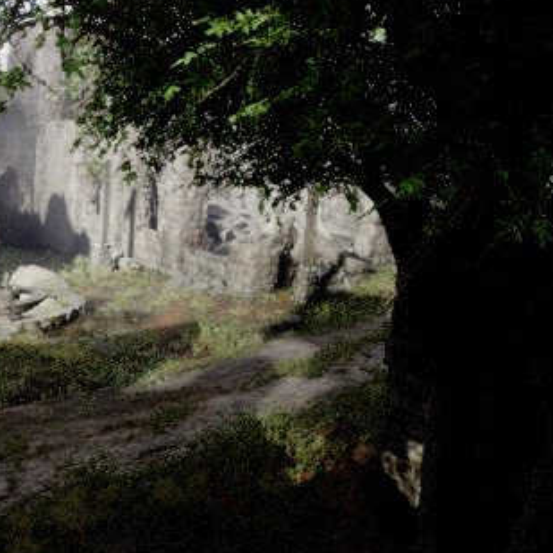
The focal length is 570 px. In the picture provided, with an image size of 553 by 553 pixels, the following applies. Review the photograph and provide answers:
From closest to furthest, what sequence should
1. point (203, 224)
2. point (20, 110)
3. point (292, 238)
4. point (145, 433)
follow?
point (145, 433) < point (203, 224) < point (292, 238) < point (20, 110)

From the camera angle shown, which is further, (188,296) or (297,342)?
(188,296)

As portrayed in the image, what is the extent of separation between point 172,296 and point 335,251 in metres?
7.73

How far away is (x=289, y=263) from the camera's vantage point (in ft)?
73.1

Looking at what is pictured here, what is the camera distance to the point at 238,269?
69.5ft

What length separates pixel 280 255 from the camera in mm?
22254

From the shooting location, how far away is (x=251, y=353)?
15.4m

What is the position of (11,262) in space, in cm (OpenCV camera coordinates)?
(-1174, -86, 2723)

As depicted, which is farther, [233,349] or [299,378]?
[233,349]

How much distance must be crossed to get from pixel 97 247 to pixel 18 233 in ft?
40.4

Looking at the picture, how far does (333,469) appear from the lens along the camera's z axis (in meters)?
10.8

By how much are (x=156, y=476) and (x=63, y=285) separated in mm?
13241

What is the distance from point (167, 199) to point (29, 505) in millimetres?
16083

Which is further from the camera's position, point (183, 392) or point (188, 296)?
point (188, 296)

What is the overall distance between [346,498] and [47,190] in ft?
97.7

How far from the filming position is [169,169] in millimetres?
24089

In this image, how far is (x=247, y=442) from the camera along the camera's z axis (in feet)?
36.9

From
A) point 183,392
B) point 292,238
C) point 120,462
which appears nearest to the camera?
point 120,462

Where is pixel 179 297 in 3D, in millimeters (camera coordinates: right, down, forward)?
(-3254, 600, 20468)

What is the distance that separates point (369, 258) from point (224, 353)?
11.7 m

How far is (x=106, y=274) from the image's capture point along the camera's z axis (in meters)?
24.6

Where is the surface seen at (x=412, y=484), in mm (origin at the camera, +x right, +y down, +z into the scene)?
(2098, 3084, 9267)

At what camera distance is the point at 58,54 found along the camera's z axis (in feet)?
110
